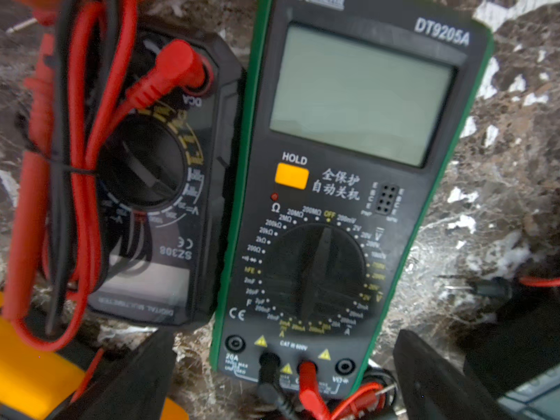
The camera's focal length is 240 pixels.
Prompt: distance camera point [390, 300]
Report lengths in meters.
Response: 0.106 m

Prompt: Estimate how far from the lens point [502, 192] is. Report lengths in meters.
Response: 0.119 m

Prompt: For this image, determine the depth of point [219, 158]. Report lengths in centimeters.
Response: 9.0 cm

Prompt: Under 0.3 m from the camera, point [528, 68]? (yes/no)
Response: Yes

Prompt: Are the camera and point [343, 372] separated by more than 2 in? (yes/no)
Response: Yes

